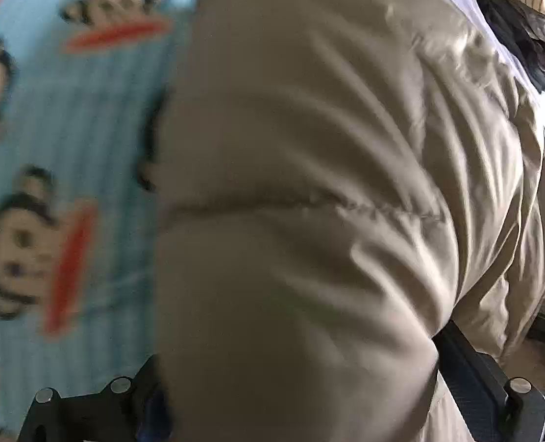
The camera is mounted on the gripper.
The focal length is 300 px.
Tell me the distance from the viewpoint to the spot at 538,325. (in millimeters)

~123 millimeters

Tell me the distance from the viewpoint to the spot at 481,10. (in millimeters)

~413 millimeters

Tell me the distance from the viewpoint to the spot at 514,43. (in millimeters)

~442 millimeters

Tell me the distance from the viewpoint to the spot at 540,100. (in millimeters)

~529 millimeters

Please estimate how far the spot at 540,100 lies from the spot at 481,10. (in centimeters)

~33.0 centimeters

